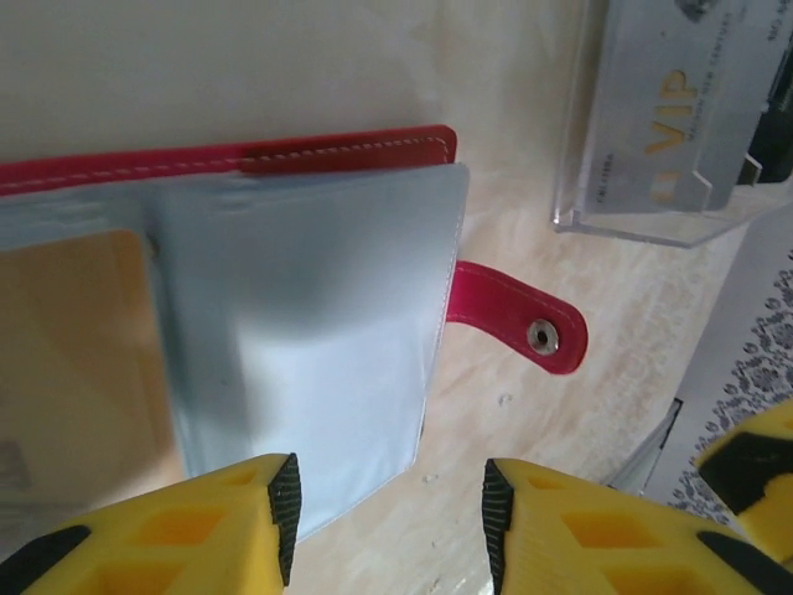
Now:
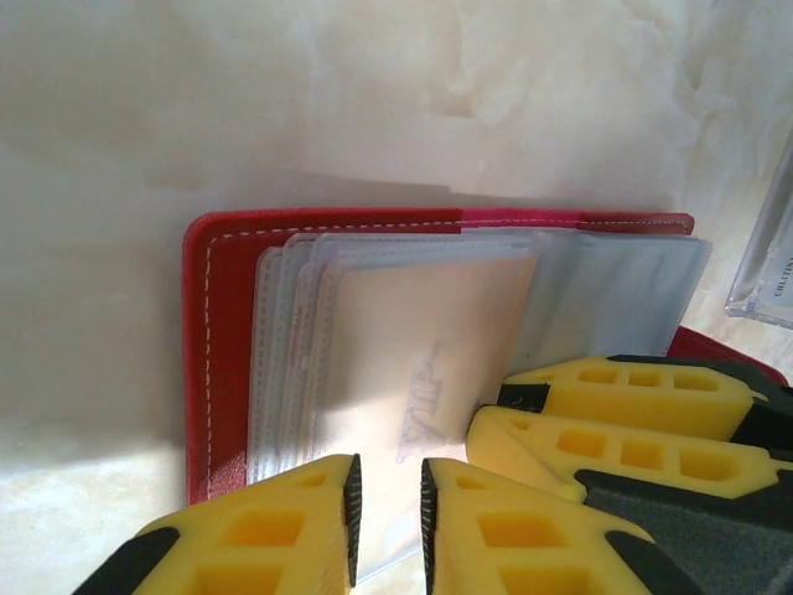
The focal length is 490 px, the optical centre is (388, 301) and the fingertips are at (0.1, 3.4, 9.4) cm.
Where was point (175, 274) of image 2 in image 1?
out of view
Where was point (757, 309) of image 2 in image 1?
[583, 220]
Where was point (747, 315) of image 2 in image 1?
[575, 229]
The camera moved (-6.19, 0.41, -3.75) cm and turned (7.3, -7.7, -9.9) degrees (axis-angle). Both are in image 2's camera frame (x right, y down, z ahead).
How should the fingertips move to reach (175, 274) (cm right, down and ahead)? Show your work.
Match in image 1: out of view, so can't triangulate
Depth ≈ 8.3 cm
Right of the camera = (x - centre x) · depth / focal length = (175 - 388) · 8.3 / 490 = -3.6 cm
Down from the camera = (y - centre y) · depth / focal length = (274 - 301) · 8.3 / 490 = -0.5 cm
Offset = (right, down, depth) - fingertips = (-3.6, -0.5, 8.3) - (0.1, 3.4, 9.4) = (-3.7, -3.9, -1.1) cm
Between the fingers? no
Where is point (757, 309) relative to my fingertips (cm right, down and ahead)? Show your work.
Match in image 1: (583, 220)
Lens distortion: small
Corrected for the turn = (583, 220) rotated by (-7.3, 7.7, 9.9) degrees = (668, 322)
Parallax in x = 668 - 757 = -89 px
Pixels from centre = 668 - 388 = 280 px
Depth = (focal length · move right - pixels from centre · move ahead) / parallax = (490 · (-6.19) - 280 · (-3.75)) / (-89) = (-3033.1 - (-1050)) / (-89) = -1983.1 / (-89) = 22.3 cm
Right of the camera ≈ 17.1 cm
Down from the camera ≈ 0.3 cm
Offset = (right, down, depth) - fingertips = (17.1, 0.3, 22.3) - (0.1, 3.4, 9.4) = (17.0, -3.1, 12.9) cm
Between the fingers? no
